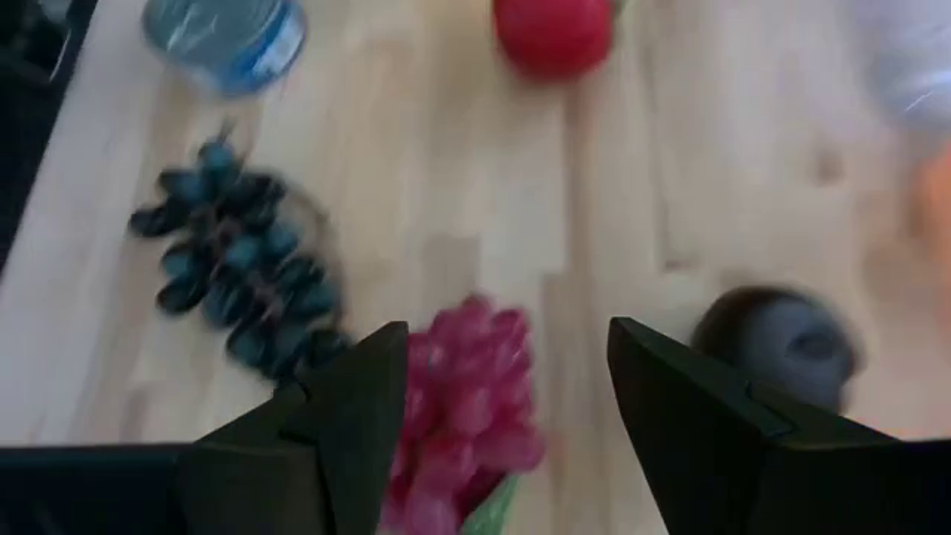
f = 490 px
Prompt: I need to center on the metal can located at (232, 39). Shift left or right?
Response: left

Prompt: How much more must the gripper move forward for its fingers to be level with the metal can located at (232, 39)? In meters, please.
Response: 0.20

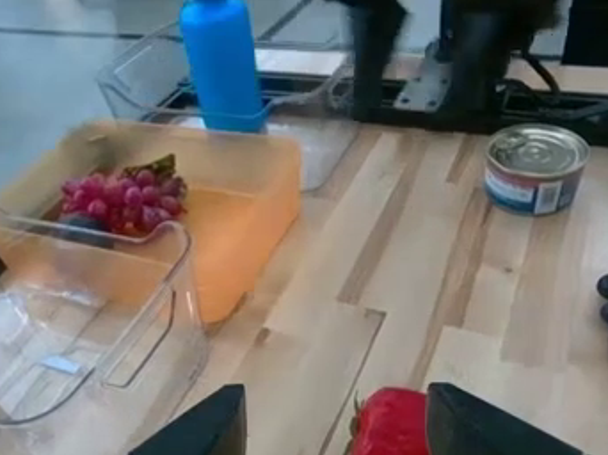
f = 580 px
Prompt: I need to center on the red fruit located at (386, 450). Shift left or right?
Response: right

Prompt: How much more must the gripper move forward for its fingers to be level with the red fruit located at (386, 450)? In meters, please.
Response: 0.16

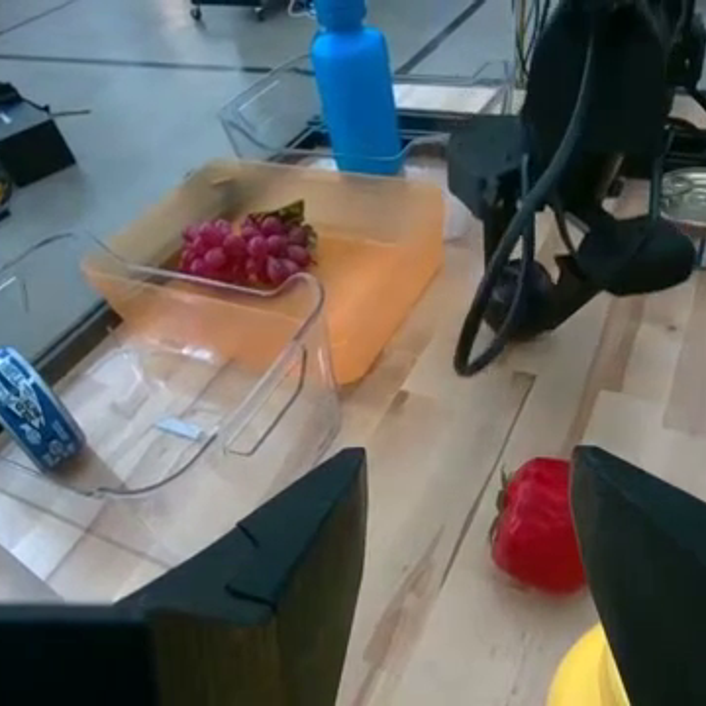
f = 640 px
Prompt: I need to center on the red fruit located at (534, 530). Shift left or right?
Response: right

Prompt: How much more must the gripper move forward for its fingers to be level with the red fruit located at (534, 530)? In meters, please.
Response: 0.16

